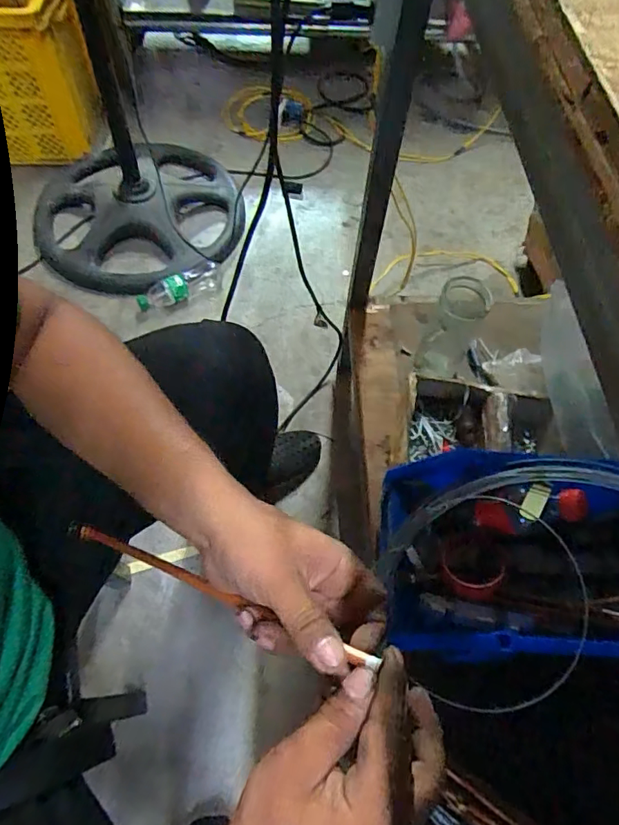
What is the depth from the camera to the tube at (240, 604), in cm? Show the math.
Edge pixels: (73, 528), (379, 667)
Physical size across the line of sight ≈ 24.0 cm
Size in the image = √((379 - 73)² + (667 - 528)²) = 336 px
Focal length ≈ 510 px
Distance = focal length × physical size / size in the image = 510 × 24.0 / 336 = 36.4 cm
